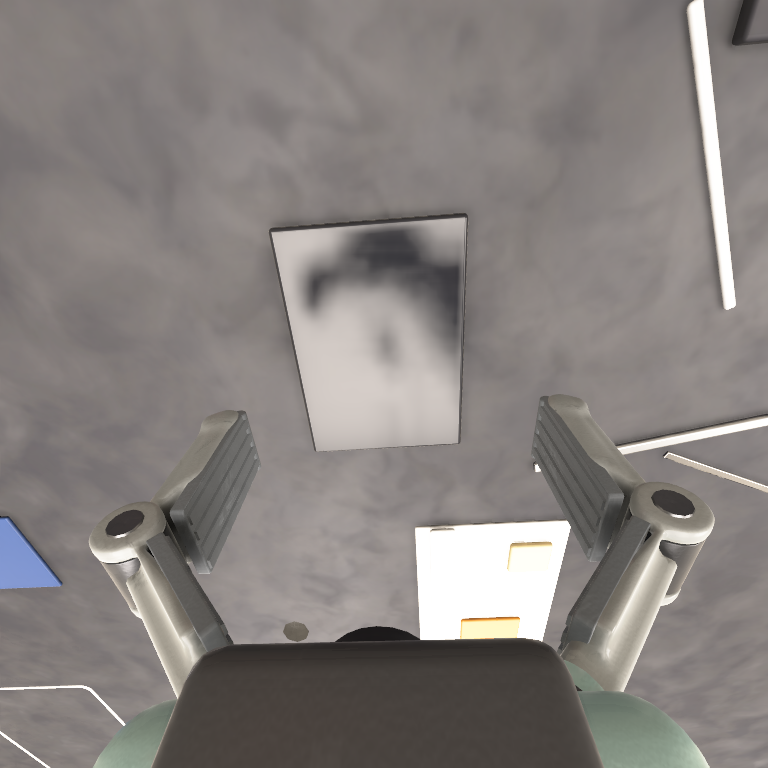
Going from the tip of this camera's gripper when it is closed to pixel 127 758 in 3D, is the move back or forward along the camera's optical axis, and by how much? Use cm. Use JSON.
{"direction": "back", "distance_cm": 9.2}

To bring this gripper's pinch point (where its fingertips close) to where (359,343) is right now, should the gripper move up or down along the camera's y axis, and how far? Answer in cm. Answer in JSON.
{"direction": "up", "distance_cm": 3.7}

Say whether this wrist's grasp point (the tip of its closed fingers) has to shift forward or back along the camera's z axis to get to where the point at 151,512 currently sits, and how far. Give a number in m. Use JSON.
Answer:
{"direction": "back", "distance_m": 0.043}

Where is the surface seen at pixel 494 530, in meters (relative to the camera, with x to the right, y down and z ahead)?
(0.079, 0.104, 0.278)

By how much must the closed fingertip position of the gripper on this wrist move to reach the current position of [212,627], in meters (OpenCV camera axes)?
(-0.033, 0.027, -0.066)

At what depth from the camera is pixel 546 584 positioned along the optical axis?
1.017 feet

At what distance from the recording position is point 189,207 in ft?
0.57

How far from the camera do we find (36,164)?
16.6cm

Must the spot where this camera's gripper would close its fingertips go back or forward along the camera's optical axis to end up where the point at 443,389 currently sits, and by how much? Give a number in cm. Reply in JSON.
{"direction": "forward", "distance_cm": 8.1}

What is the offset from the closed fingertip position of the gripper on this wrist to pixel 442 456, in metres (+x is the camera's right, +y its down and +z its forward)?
(0.034, 0.030, 0.112)

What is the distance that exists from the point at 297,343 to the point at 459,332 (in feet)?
0.27

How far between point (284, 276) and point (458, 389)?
10.8 centimetres

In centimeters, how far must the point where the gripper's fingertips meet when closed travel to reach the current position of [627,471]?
6.9

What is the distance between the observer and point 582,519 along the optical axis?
0.333ft

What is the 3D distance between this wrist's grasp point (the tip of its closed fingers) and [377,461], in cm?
11.9

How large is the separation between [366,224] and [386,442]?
123 mm

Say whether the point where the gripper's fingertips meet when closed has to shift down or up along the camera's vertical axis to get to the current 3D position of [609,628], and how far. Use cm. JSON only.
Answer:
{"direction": "down", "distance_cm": 2.4}

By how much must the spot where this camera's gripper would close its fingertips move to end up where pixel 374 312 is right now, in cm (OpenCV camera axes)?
(-0.8, -5.2, 5.9)

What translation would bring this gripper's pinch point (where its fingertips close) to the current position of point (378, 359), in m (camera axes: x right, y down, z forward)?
(-0.006, -0.029, 0.072)

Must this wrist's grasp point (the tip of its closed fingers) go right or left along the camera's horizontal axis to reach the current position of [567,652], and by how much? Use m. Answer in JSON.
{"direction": "right", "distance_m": 0.029}
